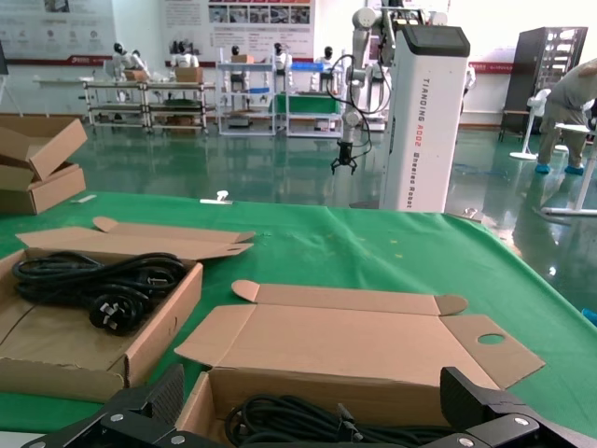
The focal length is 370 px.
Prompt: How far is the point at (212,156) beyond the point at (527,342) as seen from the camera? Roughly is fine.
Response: 3.86 m

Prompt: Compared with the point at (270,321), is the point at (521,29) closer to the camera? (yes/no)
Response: no

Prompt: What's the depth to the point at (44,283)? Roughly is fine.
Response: 0.42 m

